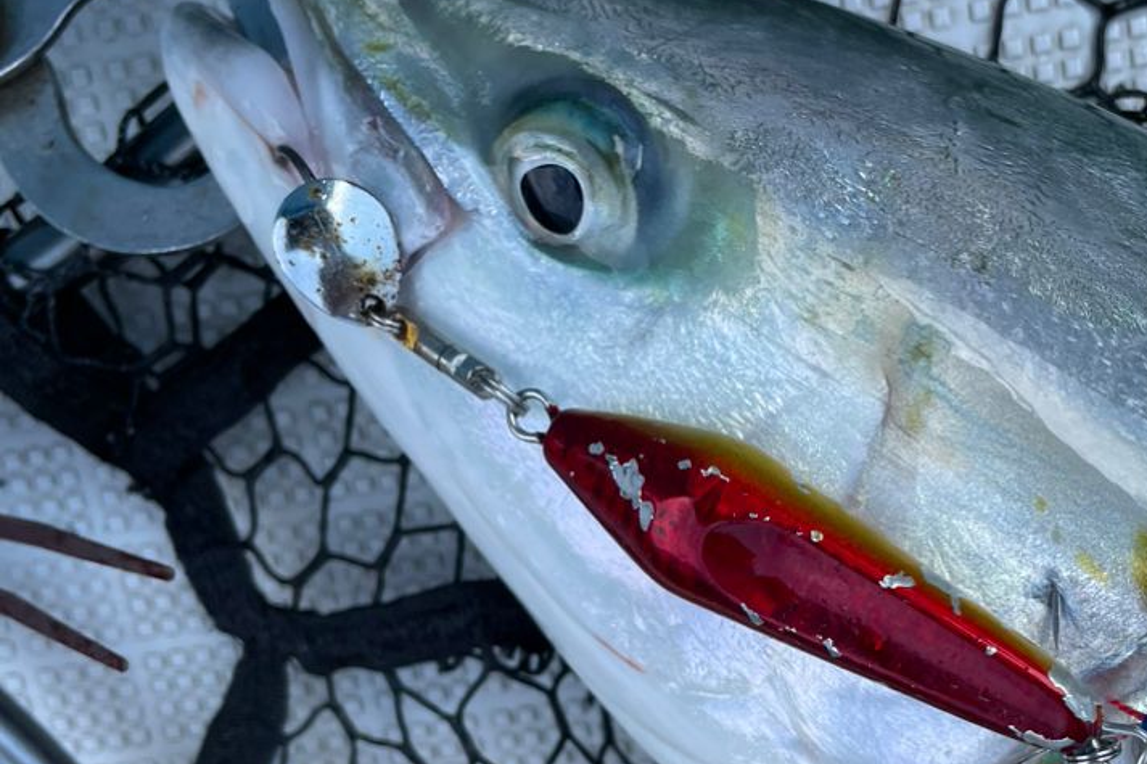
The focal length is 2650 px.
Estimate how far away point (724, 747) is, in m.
0.46
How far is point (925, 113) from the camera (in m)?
0.44
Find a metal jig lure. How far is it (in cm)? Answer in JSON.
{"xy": [818, 586], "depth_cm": 41.5}
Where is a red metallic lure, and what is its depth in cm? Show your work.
Pixel: (798, 571)
Opposite edges: (550, 427), (1086, 732)
Apparent span = √((1086 − 550)² + (732 − 427)²) = 617 px
Real span ≈ 9.7 cm
Depth = focal length × real span ÷ apparent span = 2650 × 9.7 ÷ 617 = 41.7 cm
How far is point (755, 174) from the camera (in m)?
0.43
